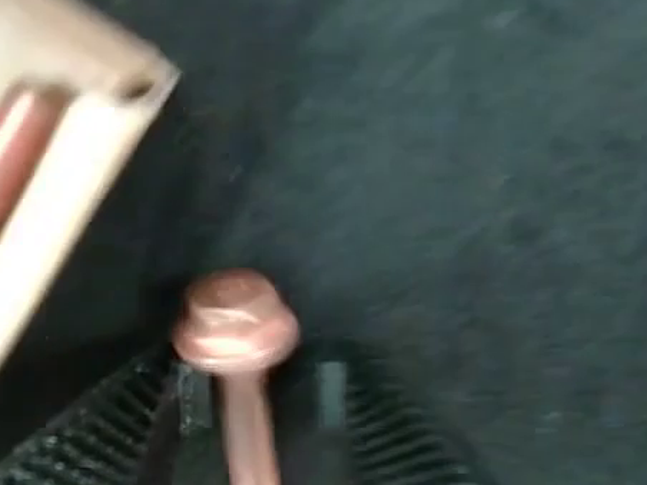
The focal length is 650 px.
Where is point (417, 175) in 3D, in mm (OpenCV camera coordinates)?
(13, -10, 96)

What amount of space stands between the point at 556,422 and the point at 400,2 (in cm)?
7.2

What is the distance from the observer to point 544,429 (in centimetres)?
11.2

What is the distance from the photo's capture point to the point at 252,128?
0.091 m

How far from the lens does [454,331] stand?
0.104 meters

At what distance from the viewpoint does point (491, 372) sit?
0.350 feet

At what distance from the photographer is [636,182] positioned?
0.318 feet

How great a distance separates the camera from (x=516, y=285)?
0.334 ft

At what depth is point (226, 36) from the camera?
0.087m

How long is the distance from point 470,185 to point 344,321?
28 mm

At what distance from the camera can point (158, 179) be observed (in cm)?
9.4

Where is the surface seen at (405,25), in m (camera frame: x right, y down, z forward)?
(0.011, -0.029, 0.089)

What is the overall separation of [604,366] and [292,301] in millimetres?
51

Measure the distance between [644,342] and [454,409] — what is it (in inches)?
1.23
